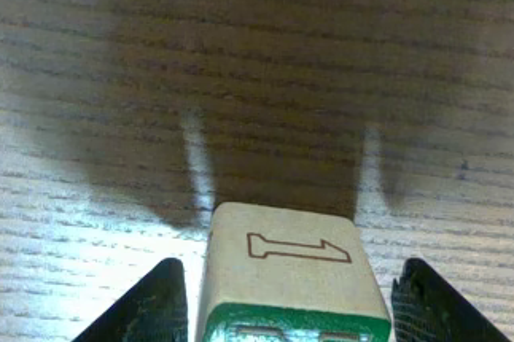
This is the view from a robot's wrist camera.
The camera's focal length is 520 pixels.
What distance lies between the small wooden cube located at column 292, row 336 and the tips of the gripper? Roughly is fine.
approx 2 cm
